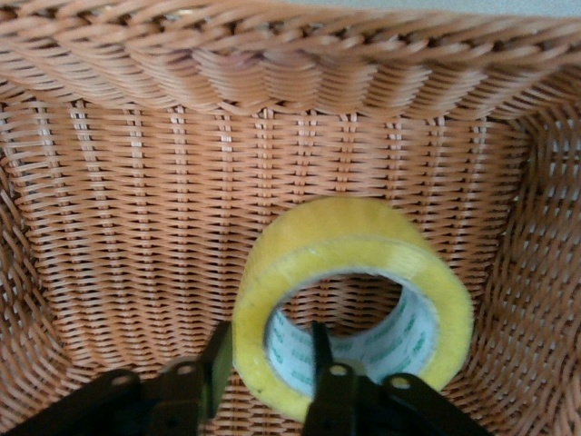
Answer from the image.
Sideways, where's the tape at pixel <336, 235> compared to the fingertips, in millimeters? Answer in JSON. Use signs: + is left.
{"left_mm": -28}
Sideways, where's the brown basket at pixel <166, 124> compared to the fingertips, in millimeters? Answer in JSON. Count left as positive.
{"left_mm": 53}
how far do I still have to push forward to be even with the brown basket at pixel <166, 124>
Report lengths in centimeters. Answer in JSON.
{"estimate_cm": 2.1}
